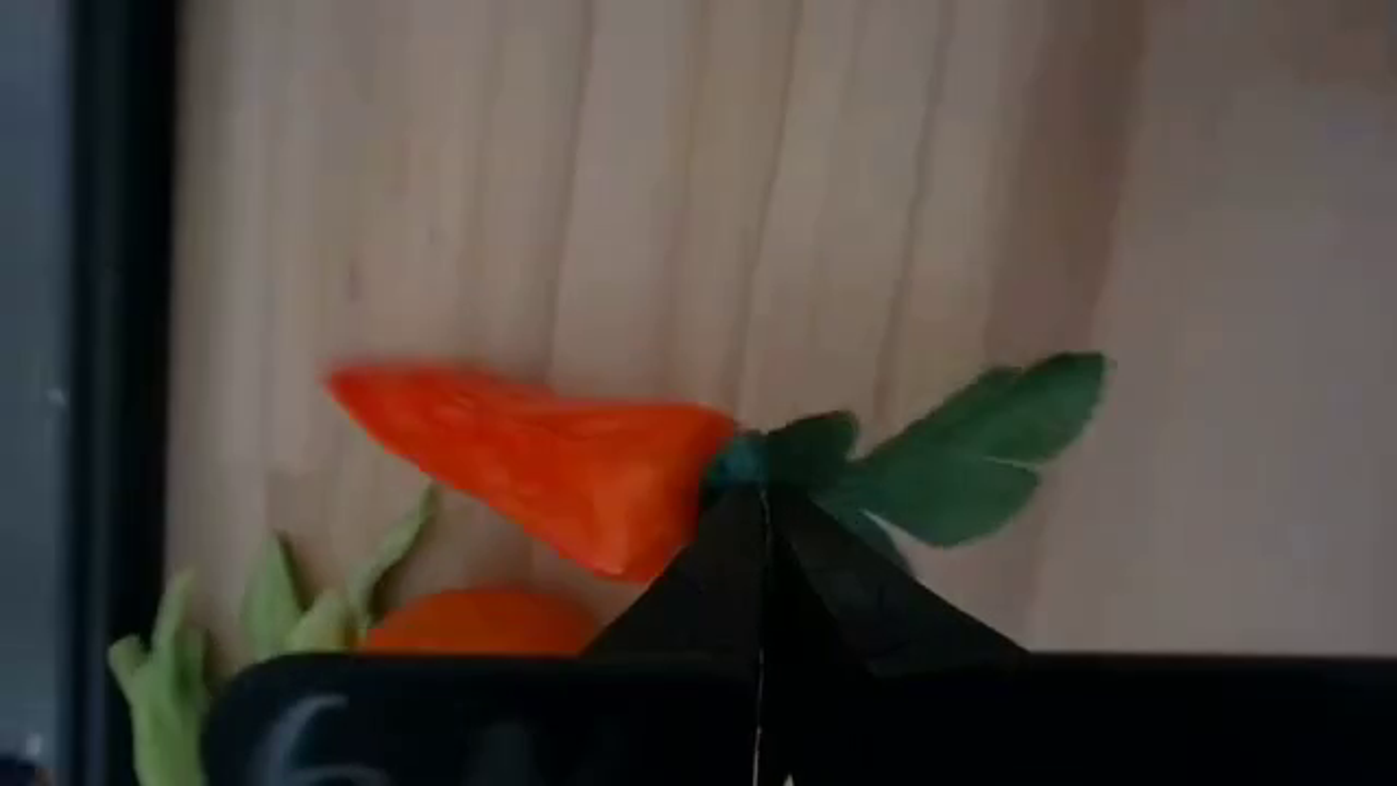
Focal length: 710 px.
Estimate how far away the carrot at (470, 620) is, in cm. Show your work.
Physical size ≈ 5.2 cm
Edges: (385, 619), (595, 623)
Apparent size = sqrt((595 - 385)^2 + (623 - 619)^2) = 210 px
Distance from the camera = focal length * physical size / apparent size = 710 * 5.2 / 210 = 17.6 cm
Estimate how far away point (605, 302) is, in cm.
19.7
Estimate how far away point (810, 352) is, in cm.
19.0
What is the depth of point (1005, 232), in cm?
17.8
